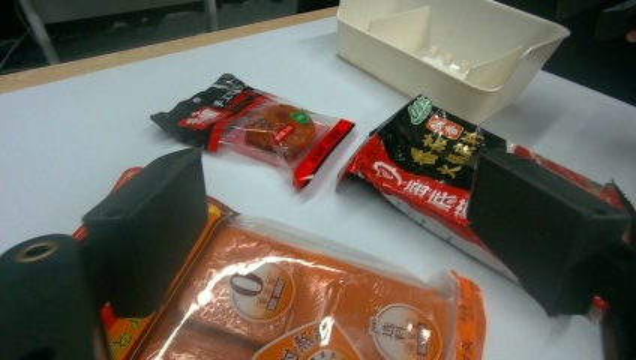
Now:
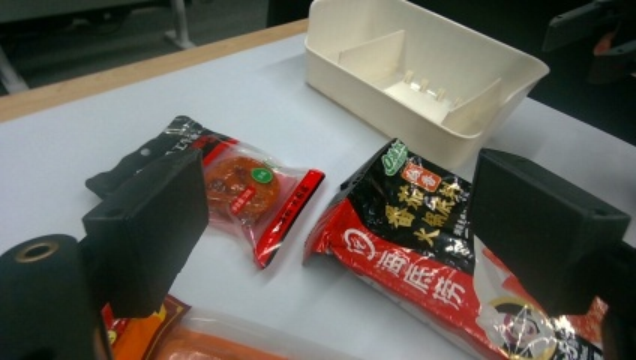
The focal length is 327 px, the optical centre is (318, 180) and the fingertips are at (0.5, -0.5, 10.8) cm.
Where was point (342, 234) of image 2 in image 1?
[372, 164]
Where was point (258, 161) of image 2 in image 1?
[297, 108]
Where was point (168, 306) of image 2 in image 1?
[222, 209]
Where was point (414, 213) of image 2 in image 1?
[438, 155]
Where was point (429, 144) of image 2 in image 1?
[452, 100]
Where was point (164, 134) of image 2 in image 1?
[212, 88]
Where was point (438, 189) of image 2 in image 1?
[461, 137]
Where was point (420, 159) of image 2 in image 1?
[444, 112]
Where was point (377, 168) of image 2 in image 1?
[403, 118]
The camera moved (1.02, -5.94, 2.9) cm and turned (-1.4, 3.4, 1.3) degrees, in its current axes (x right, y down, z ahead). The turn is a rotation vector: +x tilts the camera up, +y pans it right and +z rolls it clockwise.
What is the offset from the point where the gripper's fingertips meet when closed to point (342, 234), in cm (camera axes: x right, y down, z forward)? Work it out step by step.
In image 1: (372, 164)
Lens distortion: small
Corrected for the turn = (372, 164) rotated by (1.4, -3.4, -1.3) degrees = (352, 155)
Parallax in y = 155 - 234 = -79 px
Pixels from centre = 155 - 180 = -25 px
Depth = (focal length · move down - pixels from centre · move ahead) / parallax = (327 · (-5.94) - (-25) · 2.9) / (-79) = (-1942.38 - (-72.5)) / (-79) = -1869.88 / (-79) = 23.7 cm
Right of the camera = (x - centre x) · depth / focal length = (342 - 318) · 23.7 / 327 = 1.7 cm
Down from the camera = (y - centre y) · depth / focal length = (234 - 180) · 23.7 / 327 = 3.9 cm
From the fingertips = (right, down, depth) - fingertips = (1.7, 3.9, 23.7) - (0.5, -0.5, 10.8) = (1.2, 4.4, 12.9) cm
Is that point where the fingertips would close? no
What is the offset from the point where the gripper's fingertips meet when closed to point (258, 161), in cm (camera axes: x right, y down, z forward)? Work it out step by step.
In image 1: (297, 108)
Lens distortion: small
Corrected for the turn = (297, 108) rotated by (1.4, -3.4, -1.3) degrees = (275, 100)
Parallax in y = 100 - 161 = -61 px
Pixels from centre = 100 - 180 = -80 px
Depth = (focal length · move down - pixels from centre · move ahead) / parallax = (327 · (-5.94) - (-80) · 2.9) / (-61) = (-1942.38 - (-232)) / (-61) = -1710.38 / (-61) = 28.0 cm
Right of the camera = (x - centre x) · depth / focal length = (258 - 318) · 28.0 / 327 = -5.1 cm
Down from the camera = (y - centre y) · depth / focal length = (161 - 180) · 28.0 / 327 = -1.6 cm
From the fingertips = (right, down, depth) - fingertips = (-5.1, -1.6, 28.0) - (0.5, -0.5, 10.8) = (-5.6, -1.1, 17.2) cm
Is that point where the fingertips would close? no
